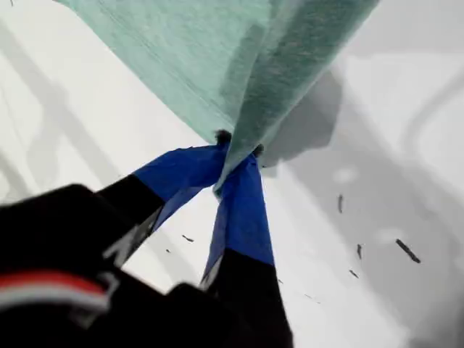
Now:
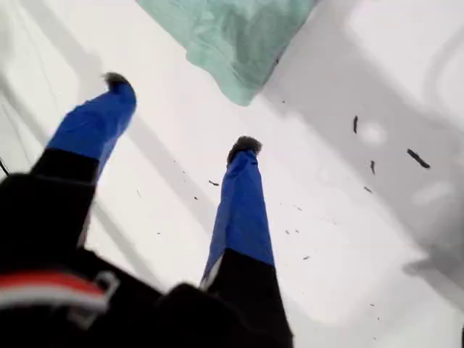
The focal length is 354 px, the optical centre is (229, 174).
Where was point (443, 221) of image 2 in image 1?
[432, 316]
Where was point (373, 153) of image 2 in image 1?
[362, 239]
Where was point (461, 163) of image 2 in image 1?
[455, 263]
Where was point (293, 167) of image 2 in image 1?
[275, 239]
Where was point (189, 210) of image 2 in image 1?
[160, 263]
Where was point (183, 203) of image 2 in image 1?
[154, 254]
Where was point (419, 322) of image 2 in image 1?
out of view
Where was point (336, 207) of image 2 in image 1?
[318, 286]
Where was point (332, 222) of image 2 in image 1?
[314, 299]
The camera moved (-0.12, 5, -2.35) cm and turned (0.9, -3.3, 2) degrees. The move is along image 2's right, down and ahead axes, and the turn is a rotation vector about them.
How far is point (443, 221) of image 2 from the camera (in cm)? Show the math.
Match in image 1: (432, 316)
Lens distortion: small
With the camera's turn undone = (432, 316) rotated by (-0.9, 3.3, -2) degrees = (467, 320)
Disparity in y = 320 - 221 = 99 px
Pixels from centre = 320 - 174 = 146 px
Depth = (focal length * move down - pixels from centre * move ahead) / disparity = (354 * 5 - 146 * (-2.35)) / 99 = (1770 - (-343.1)) / 99 = 2113.1 / 99 = 21.3 cm
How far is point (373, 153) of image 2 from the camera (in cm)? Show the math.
Match in image 1: (362, 239)
Lens distortion: small
With the camera's turn undone = (362, 239) rotated by (-0.9, 3.3, -2) degrees = (389, 241)
Disparity in y = 241 - 153 = 88 px
Pixels from centre = 241 - 174 = 67 px
Depth = (focal length * move down - pixels from centre * move ahead) / disparity = (354 * 5 - 67 * (-2.35)) / 88 = (1770 - (-157.45)) / 88 = 1927.45 / 88 = 21.9 cm
